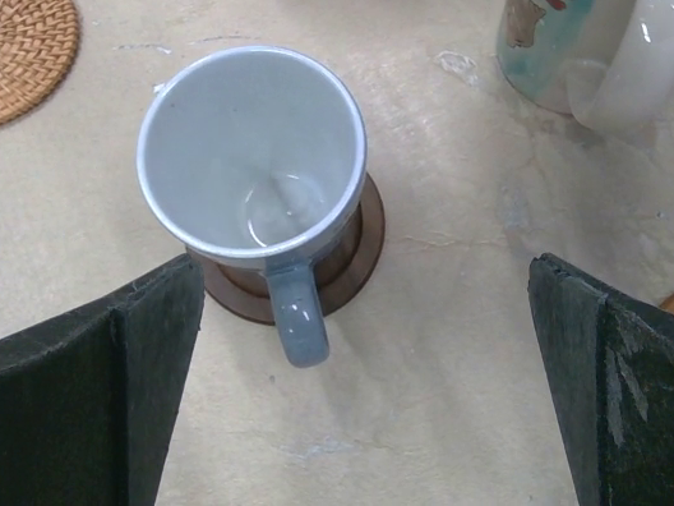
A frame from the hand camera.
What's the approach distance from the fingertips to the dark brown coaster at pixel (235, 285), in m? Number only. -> 0.043
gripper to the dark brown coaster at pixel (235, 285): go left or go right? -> left
